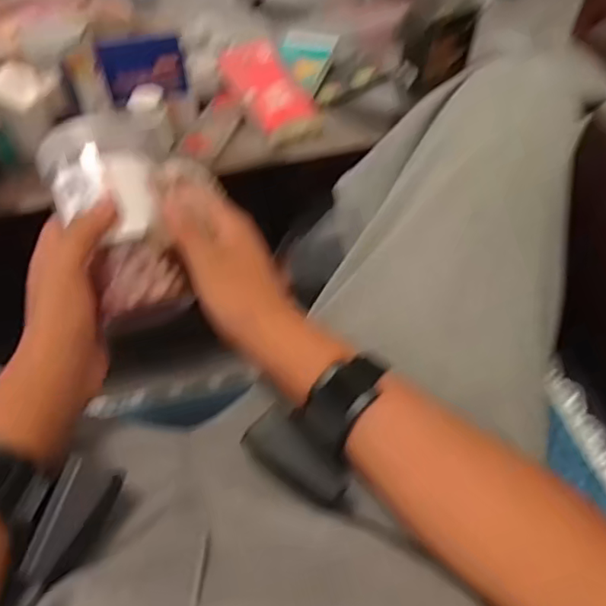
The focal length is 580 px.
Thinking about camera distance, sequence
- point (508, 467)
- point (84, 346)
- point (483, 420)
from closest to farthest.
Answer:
point (508, 467)
point (84, 346)
point (483, 420)

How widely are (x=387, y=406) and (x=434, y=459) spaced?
0.139 ft

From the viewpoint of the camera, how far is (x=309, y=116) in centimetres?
74.1

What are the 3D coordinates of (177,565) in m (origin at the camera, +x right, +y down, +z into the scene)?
(-0.068, 0.143, 0.316)

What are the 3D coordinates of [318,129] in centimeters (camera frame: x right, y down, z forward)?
(2.0, -22.0, 73.4)

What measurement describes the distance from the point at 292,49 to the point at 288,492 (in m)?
0.649

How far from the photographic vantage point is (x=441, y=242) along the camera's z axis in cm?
43.3

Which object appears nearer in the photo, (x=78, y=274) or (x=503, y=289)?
(x=78, y=274)

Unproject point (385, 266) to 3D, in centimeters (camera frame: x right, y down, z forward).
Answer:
(6.3, -2.8, 44.3)

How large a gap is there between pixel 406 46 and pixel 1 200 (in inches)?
21.85

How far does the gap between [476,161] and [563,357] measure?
0.758ft

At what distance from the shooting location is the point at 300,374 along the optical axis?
0.388m

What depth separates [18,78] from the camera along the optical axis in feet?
2.120

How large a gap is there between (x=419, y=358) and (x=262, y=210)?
2.689 feet

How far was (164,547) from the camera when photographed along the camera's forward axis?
0.331 metres

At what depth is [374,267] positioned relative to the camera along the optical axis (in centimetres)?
44.9

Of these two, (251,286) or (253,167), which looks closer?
(251,286)

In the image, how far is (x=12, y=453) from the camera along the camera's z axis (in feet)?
1.092

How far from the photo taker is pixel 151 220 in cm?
41.3

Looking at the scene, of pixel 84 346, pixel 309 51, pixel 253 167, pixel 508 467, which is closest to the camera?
pixel 508 467

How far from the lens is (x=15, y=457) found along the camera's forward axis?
0.333m

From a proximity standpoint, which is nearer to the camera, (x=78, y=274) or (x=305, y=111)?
(x=78, y=274)

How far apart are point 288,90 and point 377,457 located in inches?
21.61
